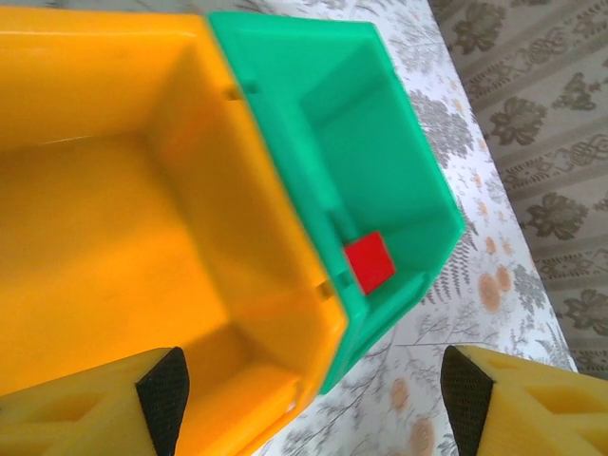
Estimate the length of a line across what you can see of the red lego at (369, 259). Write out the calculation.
Real size: about 3.2 cm
Edge pixels: (359, 239), (382, 283)
Size in pixels = sqrt((382 - 359)^2 + (283 - 239)^2) = 50 px
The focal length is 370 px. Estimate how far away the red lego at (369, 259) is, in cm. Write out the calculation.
Depth = focal length * real size / size in pixels = 370 * 3.2 / 50 = 23.7 cm
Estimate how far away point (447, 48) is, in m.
0.543
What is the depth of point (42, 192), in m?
0.162
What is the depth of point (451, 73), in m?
0.463
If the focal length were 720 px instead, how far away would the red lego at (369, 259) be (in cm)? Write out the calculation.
Depth = focal length * real size / size in pixels = 720 * 3.2 / 50 = 46.1 cm
